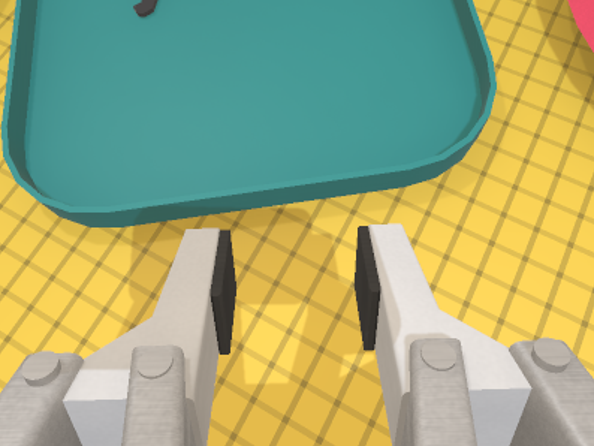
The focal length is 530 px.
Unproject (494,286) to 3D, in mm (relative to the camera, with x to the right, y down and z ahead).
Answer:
(62, 20, 167)

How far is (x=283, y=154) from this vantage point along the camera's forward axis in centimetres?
18.3

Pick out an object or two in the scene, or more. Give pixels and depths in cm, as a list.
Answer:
- tray (244,32): 20.2 cm

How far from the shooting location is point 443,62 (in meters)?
0.19

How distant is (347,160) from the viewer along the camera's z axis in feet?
0.59

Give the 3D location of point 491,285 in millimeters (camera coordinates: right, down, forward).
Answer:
(61, 19, 167)

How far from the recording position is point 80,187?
183 mm

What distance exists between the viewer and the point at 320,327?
16.6cm

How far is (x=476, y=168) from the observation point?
181mm

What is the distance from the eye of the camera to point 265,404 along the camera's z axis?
160mm

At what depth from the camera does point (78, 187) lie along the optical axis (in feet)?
0.60
